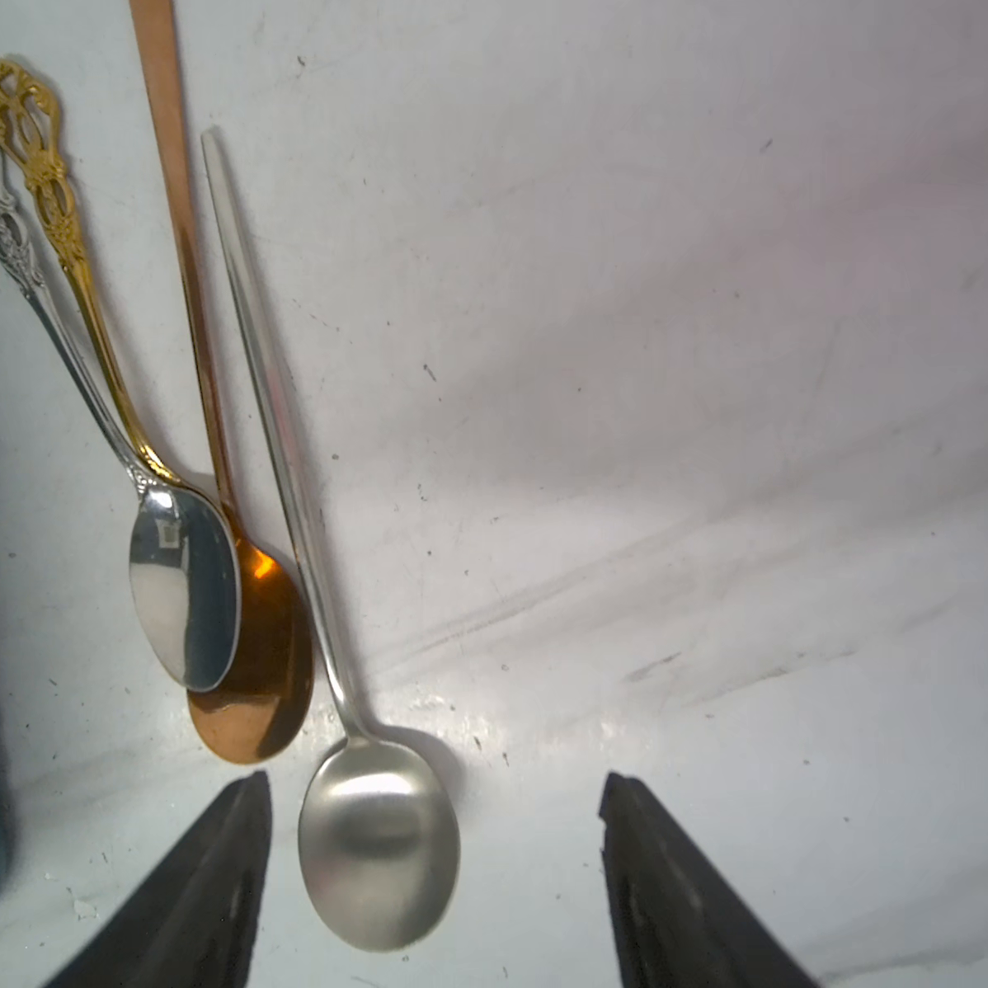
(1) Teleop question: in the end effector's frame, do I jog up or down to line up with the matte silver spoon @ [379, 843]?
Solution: down
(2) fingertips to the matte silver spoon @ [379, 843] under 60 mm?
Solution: no
